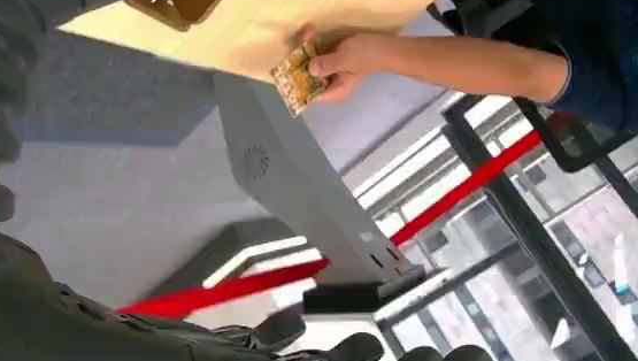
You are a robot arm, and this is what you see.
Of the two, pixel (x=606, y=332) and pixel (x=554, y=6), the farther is pixel (x=606, y=332).
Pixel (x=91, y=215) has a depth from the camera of 8 ft.
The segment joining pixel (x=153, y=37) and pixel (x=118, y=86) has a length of 4 ft.
